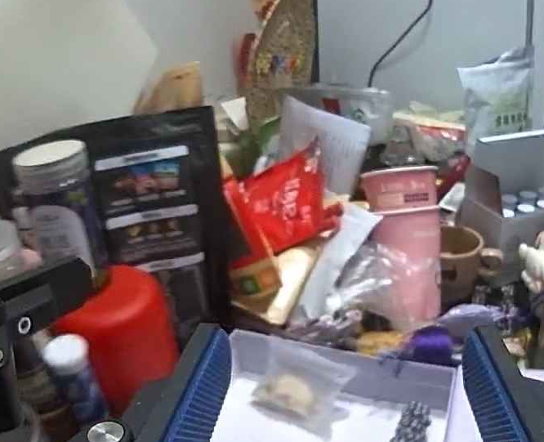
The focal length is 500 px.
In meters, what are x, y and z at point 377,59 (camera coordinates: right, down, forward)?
(0.222, -0.348, 1.027)

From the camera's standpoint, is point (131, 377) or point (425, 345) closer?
point (131, 377)

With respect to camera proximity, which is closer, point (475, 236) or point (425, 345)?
point (425, 345)

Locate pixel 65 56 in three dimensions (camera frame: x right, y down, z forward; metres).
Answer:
(-0.244, -0.184, 0.528)

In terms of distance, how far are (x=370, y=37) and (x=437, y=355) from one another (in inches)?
30.69

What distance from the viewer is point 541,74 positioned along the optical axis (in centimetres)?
86.9

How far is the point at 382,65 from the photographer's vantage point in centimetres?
102.7

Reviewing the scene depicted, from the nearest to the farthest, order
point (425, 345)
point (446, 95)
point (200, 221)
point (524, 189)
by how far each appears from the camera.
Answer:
point (425, 345)
point (200, 221)
point (524, 189)
point (446, 95)

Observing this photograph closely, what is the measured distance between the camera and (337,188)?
0.624 metres

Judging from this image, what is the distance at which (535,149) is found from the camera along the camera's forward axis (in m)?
0.621

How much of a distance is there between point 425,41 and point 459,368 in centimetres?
76.4

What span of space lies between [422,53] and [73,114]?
0.731 meters

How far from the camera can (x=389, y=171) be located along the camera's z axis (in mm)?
517

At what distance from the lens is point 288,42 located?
74.0cm

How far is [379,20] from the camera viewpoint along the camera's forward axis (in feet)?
3.242

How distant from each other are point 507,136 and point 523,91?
0.459 feet

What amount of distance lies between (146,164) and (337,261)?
8.46 inches

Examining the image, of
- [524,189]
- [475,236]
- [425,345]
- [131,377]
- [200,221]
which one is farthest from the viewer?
[524,189]

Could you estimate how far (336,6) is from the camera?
3.340 feet

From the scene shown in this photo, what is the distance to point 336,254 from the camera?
20.45 inches

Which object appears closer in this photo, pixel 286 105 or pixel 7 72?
pixel 7 72

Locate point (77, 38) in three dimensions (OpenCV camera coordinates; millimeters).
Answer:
(-236, -209, 537)

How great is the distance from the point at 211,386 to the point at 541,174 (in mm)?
676
